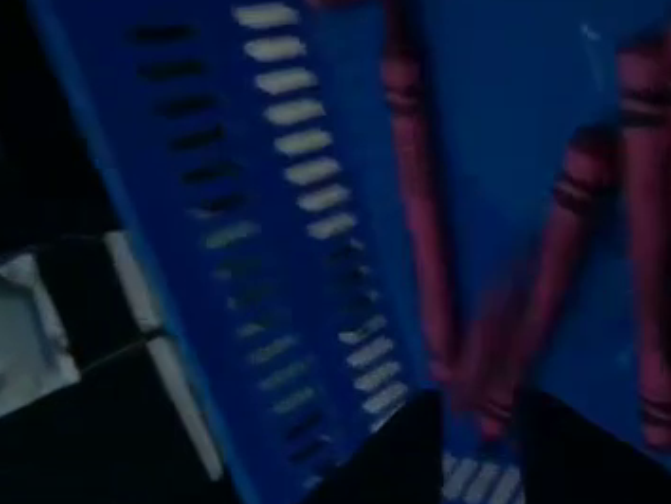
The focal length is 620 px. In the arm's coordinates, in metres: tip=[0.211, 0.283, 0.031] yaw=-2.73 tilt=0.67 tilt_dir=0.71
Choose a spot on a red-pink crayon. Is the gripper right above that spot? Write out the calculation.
Red-pink crayon: at (641, 59)
Where the gripper would land: (567, 328)
Offset right in the image ≈ 0.009 m
Offset up in the image ≈ 0.056 m
Image right, in the arm's axes = (cos(yaw), sin(yaw)) = (cos(-2.73), sin(-2.73)) = (-0.916, -0.400)
Image up, in the arm's axes = (-sin(yaw), cos(yaw)) = (0.400, -0.916)
Move = offset right × image right + offset up × image up = 0.009 × (-0.916, -0.400) + 0.056 × (0.400, -0.916) = (0.014, -0.055) m
Target = tip + move = (0.211, 0.283) + (0.014, -0.055) = (0.225, 0.228) m
Distance to move = √(0.014² + (-0.055)²) = 0.057 m
Lined up (within 0.02 m)? 0.057 ≥ 0.02, so no
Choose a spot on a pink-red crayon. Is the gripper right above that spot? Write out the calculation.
Pink-red crayon: at (402, 59)
Where the gripper would land: (567, 328)
Offset right in the image ≈ -0.040 m
Offset up in the image ≈ 0.050 m
Image right, in the arm's axes = (cos(yaw), sin(yaw)) = (cos(-2.73), sin(-2.73)) = (-0.916, -0.400)
Image up, in the arm's axes = (-sin(yaw), cos(yaw)) = (0.400, -0.916)
Move = offset right × image right + offset up × image up = -0.040 × (-0.916, -0.400) + 0.050 × (0.400, -0.916) = (0.057, -0.030) m
Target = tip + move = (0.211, 0.283) + (0.057, -0.030) = (0.268, 0.253) m
Distance to move = √(0.057² + (-0.030)²) = 0.064 m
Lined up (within 0.02 m)? 0.064 ≥ 0.02, so no
